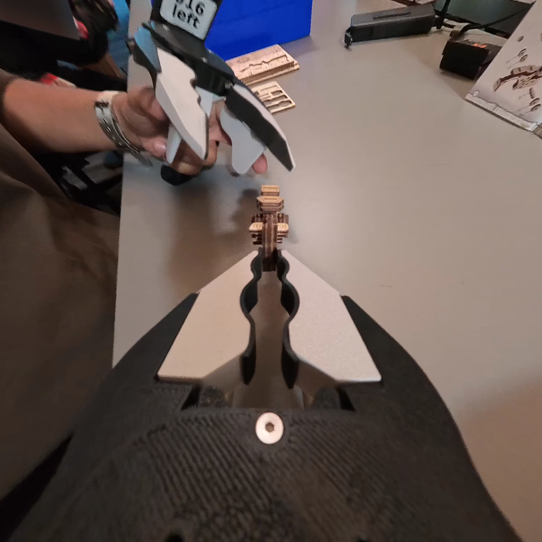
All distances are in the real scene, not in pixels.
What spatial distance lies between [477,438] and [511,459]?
15 millimetres

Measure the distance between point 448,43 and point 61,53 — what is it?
76.9 cm

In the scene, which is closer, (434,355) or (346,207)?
(434,355)

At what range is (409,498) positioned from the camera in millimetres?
41

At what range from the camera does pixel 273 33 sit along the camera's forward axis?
432 millimetres

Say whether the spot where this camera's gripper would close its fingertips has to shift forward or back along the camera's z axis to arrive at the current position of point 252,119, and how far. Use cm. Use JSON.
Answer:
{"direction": "forward", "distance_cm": 4.5}

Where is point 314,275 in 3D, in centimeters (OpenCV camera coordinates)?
(2.0, 0.2, 10.7)

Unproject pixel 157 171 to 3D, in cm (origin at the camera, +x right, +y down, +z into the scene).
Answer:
(-14.8, -13.0, 29.7)

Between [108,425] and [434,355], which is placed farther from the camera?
[434,355]

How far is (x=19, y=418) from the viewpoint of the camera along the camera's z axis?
152 millimetres

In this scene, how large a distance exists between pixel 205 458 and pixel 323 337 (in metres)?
0.046

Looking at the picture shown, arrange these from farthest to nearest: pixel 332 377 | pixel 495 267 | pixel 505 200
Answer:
1. pixel 505 200
2. pixel 495 267
3. pixel 332 377

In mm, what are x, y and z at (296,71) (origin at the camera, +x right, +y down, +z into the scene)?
(43, -335, 382)

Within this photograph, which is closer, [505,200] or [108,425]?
[108,425]

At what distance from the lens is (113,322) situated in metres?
0.206

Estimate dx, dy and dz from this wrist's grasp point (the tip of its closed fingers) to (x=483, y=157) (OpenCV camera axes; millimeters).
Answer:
(210, -98, 72)

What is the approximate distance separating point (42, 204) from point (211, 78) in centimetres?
20.3

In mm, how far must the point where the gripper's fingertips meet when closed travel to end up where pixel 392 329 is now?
101

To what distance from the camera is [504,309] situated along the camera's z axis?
154mm

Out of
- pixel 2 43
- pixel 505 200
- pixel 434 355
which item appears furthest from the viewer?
pixel 2 43

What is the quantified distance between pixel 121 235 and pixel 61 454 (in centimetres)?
19.2

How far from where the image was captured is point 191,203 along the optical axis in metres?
0.256

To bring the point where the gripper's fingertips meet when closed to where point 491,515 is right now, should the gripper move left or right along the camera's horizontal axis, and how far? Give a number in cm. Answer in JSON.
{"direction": "right", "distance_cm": 4.0}

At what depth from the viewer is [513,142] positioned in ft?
0.749

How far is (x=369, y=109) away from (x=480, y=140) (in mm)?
130

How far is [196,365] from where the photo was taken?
2.63 inches

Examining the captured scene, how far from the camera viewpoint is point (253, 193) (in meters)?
0.250
